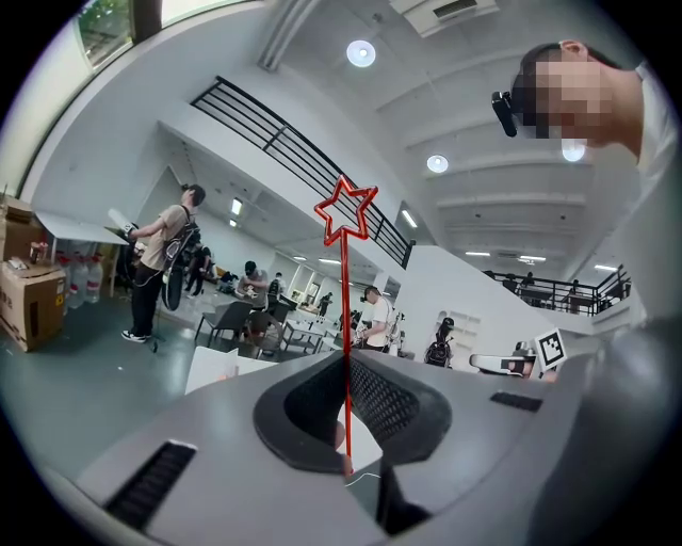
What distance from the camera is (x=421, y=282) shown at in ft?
13.549

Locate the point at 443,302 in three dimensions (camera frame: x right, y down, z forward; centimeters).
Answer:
(240.3, 72.3, 348.6)

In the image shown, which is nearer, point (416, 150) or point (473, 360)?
point (473, 360)

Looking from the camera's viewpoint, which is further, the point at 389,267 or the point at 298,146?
the point at 389,267

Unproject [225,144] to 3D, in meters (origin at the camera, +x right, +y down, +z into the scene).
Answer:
(-1.691, -1.828, 1.620)

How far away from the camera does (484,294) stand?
9.695ft

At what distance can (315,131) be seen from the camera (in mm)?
2645

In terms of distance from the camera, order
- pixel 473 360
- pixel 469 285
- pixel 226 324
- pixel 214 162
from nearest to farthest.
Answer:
pixel 473 360 → pixel 226 324 → pixel 214 162 → pixel 469 285

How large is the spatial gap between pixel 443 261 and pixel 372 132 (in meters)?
3.921

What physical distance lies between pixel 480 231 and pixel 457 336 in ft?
18.260

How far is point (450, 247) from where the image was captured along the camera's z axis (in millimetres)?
7463

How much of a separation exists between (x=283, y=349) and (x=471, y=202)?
7.367m

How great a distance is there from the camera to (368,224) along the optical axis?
3.791 meters

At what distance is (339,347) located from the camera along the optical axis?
2.004 m

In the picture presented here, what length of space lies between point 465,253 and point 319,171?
317.55 inches

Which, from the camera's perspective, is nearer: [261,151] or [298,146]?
[261,151]

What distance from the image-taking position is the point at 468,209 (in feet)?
16.915

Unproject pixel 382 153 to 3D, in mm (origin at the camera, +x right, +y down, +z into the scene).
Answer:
(1028, -3230, 3711)

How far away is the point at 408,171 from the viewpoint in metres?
4.449

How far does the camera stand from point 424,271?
13.793 feet

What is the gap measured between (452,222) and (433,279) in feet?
13.556

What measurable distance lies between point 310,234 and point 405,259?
9.778 feet

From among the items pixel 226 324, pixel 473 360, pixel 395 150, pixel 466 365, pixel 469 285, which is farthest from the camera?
pixel 395 150
